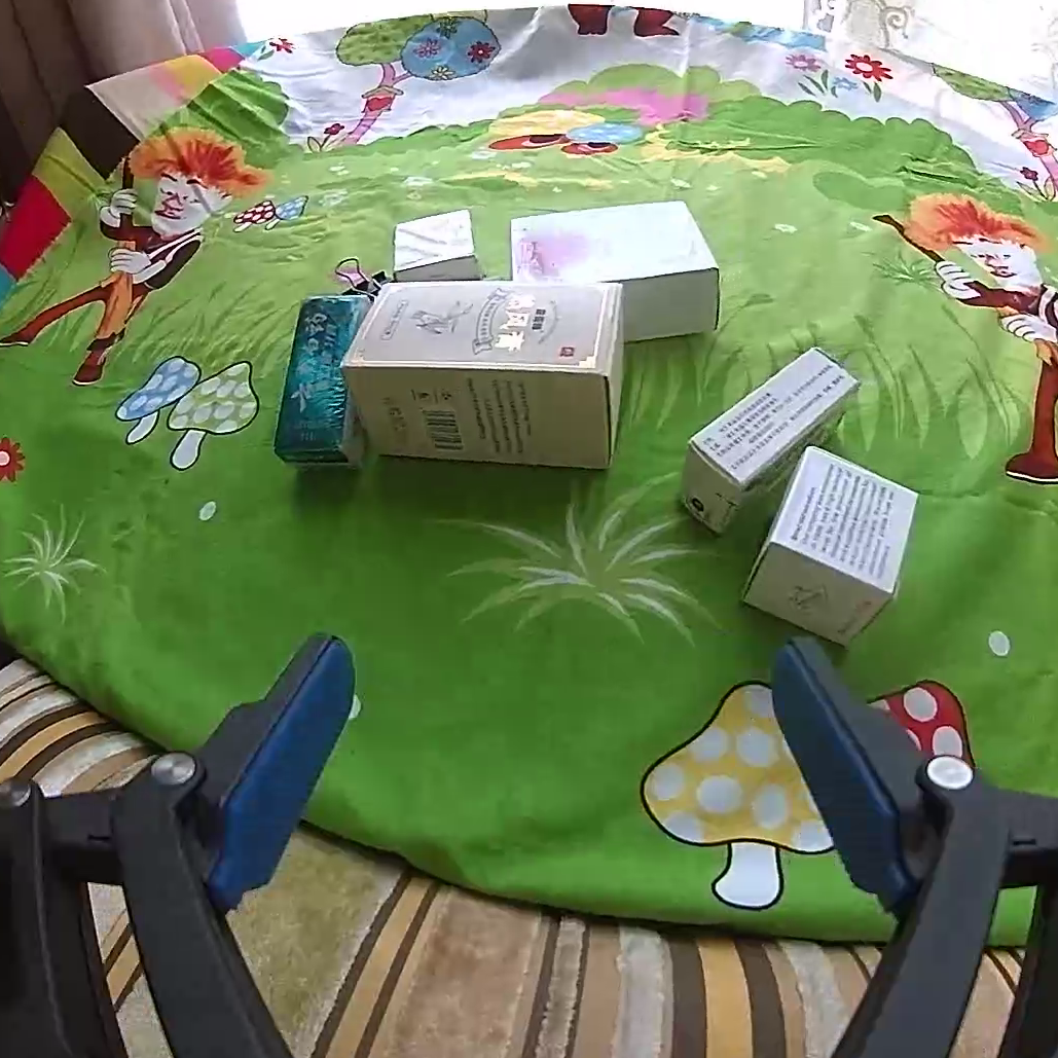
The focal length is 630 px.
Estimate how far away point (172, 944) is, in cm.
4.0
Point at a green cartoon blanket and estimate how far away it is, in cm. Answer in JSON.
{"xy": [535, 653], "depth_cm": 20.1}
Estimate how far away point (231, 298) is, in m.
0.339
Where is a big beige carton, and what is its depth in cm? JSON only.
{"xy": [488, 375], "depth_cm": 21.0}
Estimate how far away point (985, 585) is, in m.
0.196
